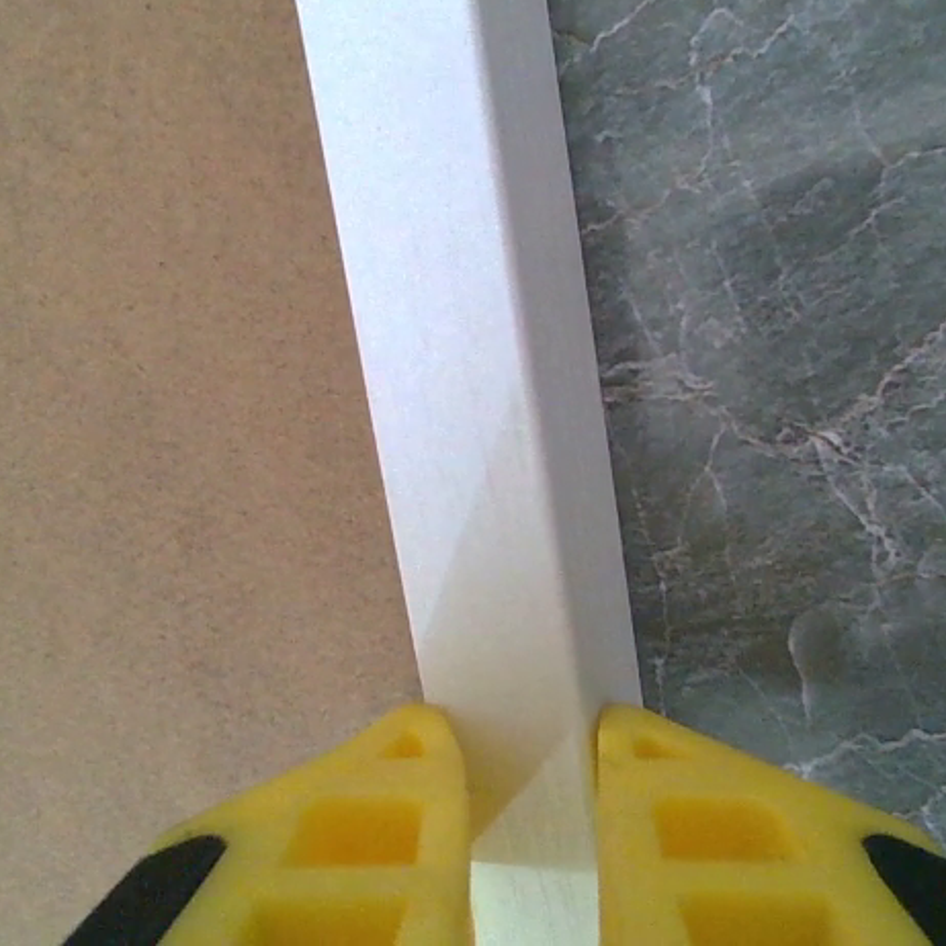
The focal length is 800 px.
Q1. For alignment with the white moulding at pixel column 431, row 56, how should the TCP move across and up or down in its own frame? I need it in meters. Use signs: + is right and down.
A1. (-0.011, -0.073)

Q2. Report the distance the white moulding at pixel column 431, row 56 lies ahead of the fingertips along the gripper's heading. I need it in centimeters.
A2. 1.8

